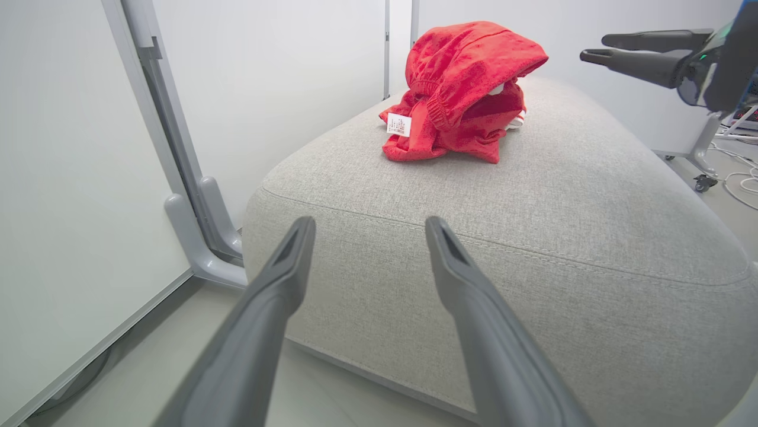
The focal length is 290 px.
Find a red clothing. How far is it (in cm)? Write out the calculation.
Position in the image: (462, 89)
Edge pixels: (432, 158), (496, 24)
Apparent size = √((496 - 432)² + (158 - 24)²) = 148 px
True size ≈ 15.1 cm
Distance from the camera = focal length · true size / apparent size = 290 · 15.1 / 148 = 29.6 cm
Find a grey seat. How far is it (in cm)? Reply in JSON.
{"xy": [562, 196], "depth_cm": 27.6}
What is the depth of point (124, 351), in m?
0.512
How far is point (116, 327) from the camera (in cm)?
46.8
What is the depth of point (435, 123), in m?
0.307
